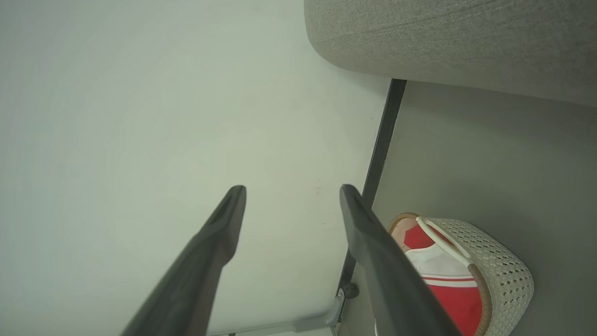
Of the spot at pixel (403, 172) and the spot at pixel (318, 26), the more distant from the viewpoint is the spot at pixel (403, 172).
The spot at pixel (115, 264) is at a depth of 66.7 cm.
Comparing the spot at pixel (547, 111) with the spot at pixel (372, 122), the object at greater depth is the spot at pixel (372, 122).
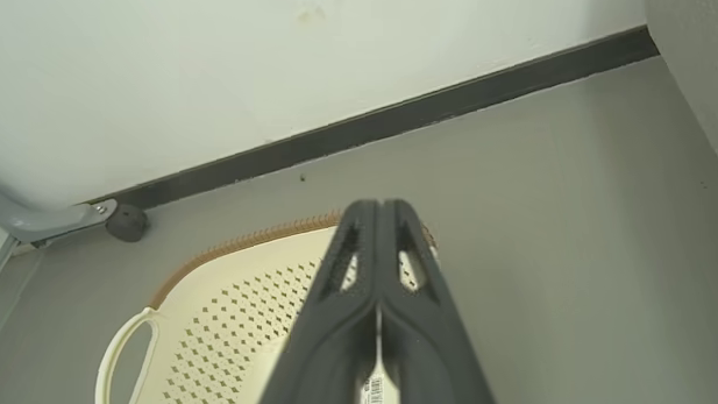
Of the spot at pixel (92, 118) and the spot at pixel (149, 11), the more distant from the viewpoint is the spot at pixel (92, 118).
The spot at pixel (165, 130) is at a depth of 82.6 cm.
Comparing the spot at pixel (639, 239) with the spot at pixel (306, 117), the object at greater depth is the spot at pixel (306, 117).
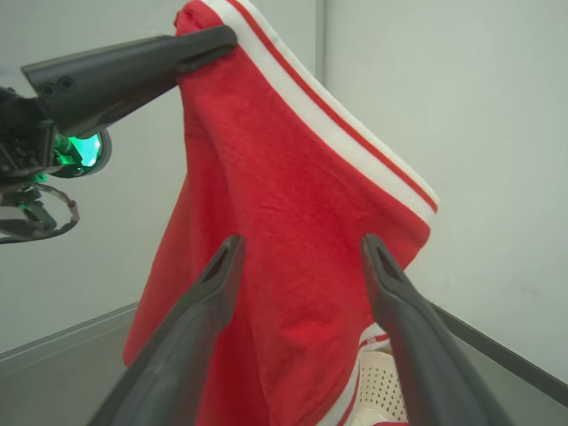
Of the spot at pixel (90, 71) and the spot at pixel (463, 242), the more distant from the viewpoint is the spot at pixel (463, 242).
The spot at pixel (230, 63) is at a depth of 13.3 cm.
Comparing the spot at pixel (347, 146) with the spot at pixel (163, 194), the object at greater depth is the spot at pixel (163, 194).
